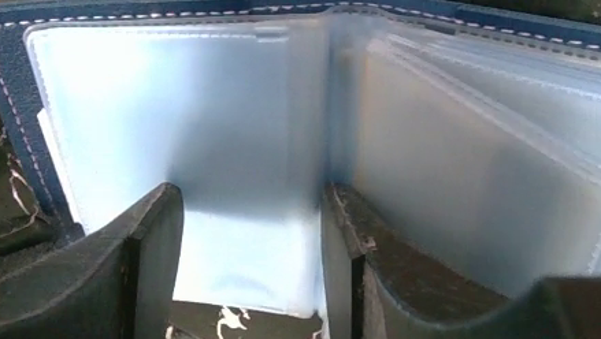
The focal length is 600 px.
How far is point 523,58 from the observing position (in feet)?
0.36

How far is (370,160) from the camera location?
0.13 meters

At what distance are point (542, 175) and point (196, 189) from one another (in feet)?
0.26

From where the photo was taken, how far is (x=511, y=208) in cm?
12.4

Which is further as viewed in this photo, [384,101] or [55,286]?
[384,101]

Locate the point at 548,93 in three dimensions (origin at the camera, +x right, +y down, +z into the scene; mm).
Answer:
(46, -14, 110)

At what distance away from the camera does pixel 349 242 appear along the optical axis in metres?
0.10

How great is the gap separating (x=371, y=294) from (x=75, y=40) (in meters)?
0.09

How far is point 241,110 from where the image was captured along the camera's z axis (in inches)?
5.17

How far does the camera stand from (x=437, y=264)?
0.09 metres

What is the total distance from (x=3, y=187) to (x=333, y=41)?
0.17 metres

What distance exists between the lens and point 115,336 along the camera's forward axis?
8.6cm

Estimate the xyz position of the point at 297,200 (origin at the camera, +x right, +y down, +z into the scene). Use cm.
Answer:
(-0.1, 0.7, 14.7)

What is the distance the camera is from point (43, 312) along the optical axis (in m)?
0.07

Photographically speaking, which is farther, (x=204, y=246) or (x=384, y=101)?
(x=204, y=246)

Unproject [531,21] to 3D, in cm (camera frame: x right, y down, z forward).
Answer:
(4.3, -2.8, 10.9)

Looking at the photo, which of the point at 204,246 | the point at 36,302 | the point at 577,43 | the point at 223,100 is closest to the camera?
the point at 36,302

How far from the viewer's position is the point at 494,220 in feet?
0.42

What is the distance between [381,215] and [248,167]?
0.109ft

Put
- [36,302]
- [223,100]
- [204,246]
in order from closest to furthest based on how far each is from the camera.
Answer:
[36,302] → [223,100] → [204,246]

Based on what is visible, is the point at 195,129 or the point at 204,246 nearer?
the point at 195,129

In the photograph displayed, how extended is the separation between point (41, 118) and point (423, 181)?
0.312 feet

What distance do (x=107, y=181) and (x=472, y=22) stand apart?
95 millimetres
